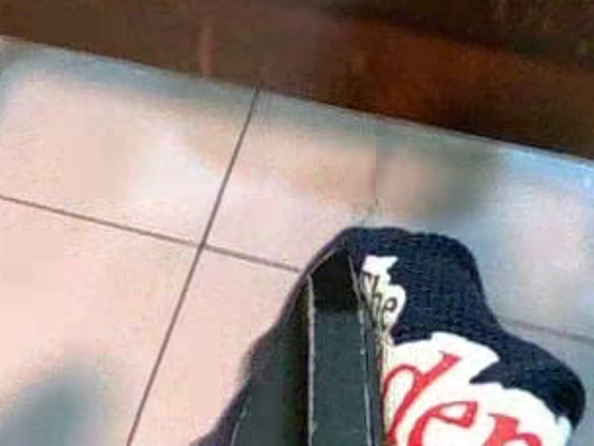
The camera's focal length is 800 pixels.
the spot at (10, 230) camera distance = 985 mm
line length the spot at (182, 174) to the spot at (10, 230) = 224 mm
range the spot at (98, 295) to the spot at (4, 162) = 240 mm
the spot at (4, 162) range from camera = 1047 mm
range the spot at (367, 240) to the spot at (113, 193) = 962 mm
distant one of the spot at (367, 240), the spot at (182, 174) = The spot at (182, 174)
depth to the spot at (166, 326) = 936 mm
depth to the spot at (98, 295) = 952 mm
